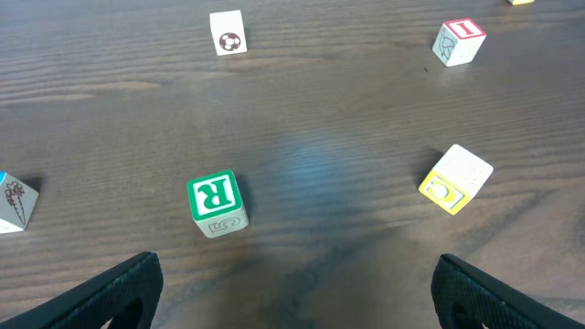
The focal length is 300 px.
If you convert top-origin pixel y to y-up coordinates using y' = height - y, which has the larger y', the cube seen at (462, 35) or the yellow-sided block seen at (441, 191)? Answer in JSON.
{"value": "the cube"}

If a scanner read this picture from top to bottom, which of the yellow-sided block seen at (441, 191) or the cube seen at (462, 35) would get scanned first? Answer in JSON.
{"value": "the cube"}

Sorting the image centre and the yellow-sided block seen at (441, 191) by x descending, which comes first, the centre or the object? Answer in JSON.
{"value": "the object"}

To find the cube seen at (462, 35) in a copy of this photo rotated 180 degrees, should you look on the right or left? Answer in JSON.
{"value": "left"}

